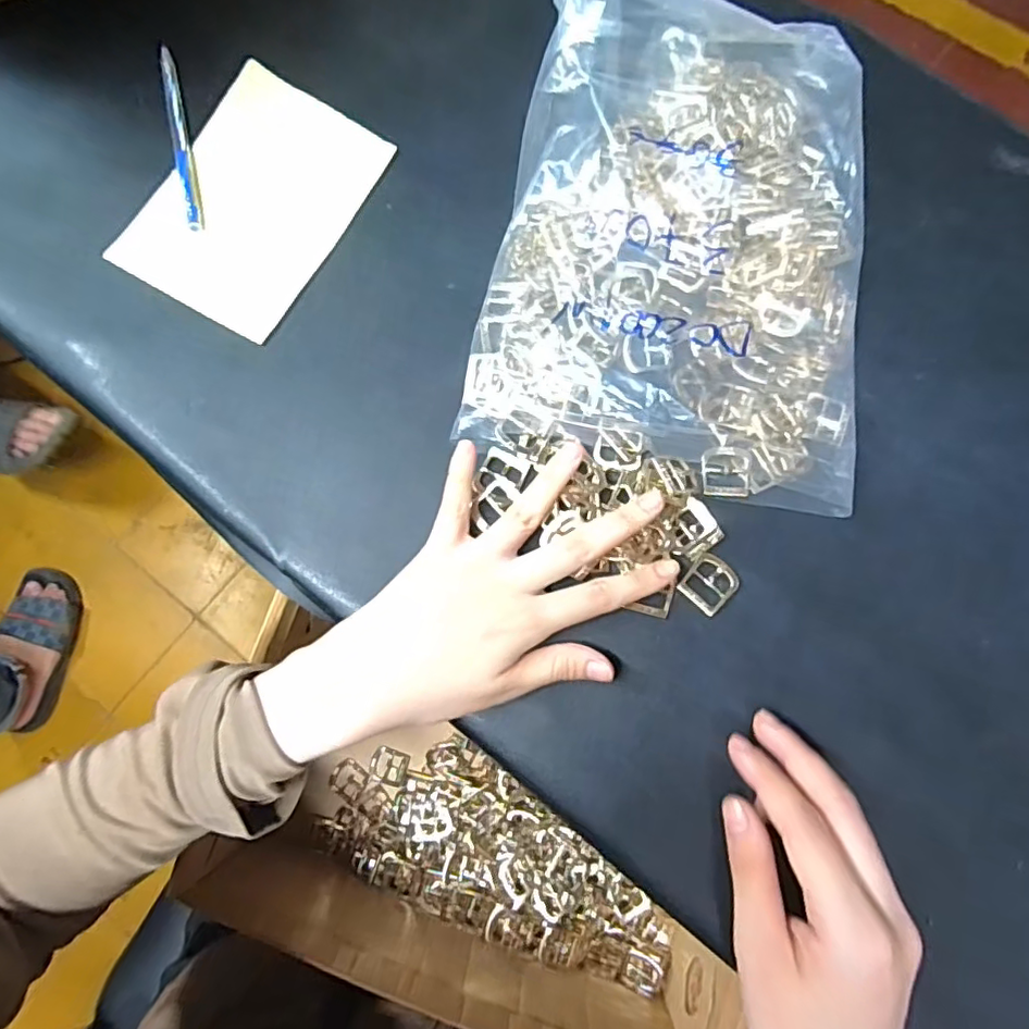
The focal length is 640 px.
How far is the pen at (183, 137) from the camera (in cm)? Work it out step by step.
Opposite edges: (166, 46), (196, 231)
Actual size across the view ≈ 11.6 cm
Apparent size = sqrt((196 - 166)^2 + (231 - 46)^2) = 187 px
Depth = focal length * actual size / apparent size = 640 * 11.6 / 187 = 39.7 cm
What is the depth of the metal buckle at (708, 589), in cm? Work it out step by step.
Opposite edges: (691, 562), (733, 597)
Actual size across the view ≈ 2.8 cm
Apparent size = sqrt((733 - 691)^2 + (597 - 562)^2) = 55 px
Depth = focal length * actual size / apparent size = 640 * 2.8 / 55 = 32.6 cm
